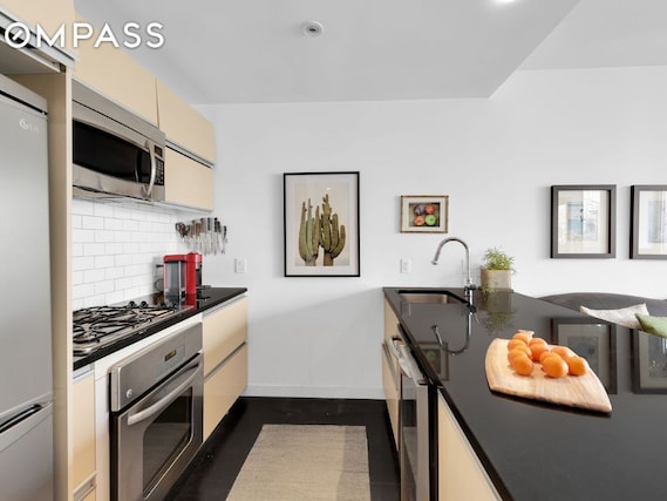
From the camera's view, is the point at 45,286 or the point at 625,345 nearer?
the point at 45,286

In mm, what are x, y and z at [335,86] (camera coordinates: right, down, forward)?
(16, -1190, 2594)

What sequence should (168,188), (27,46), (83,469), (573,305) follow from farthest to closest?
(573,305)
(168,188)
(83,469)
(27,46)

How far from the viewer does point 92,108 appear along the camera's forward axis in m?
1.50

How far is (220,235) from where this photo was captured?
2.89 metres

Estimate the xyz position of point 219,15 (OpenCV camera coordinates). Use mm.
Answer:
(-569, -1172, 1778)

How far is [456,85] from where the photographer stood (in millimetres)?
2580

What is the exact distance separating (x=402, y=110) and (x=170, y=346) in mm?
2350

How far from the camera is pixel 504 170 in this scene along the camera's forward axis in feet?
9.22

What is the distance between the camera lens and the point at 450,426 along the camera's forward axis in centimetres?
93

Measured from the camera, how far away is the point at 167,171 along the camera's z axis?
2116mm

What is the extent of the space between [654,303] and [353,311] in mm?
2179

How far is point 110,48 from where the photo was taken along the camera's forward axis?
159cm

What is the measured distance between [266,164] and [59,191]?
192cm

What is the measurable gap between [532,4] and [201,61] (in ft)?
6.06

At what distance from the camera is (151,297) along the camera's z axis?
236 cm

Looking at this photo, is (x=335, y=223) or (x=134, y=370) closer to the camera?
(x=134, y=370)

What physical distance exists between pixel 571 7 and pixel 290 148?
1.92 meters

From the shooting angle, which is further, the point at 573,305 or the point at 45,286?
the point at 573,305

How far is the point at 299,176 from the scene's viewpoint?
9.39 feet

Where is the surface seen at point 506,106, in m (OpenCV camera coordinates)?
(1.34, -1.12, 2.79)

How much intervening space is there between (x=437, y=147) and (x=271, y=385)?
7.66 feet

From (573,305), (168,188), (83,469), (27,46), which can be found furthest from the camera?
(573,305)
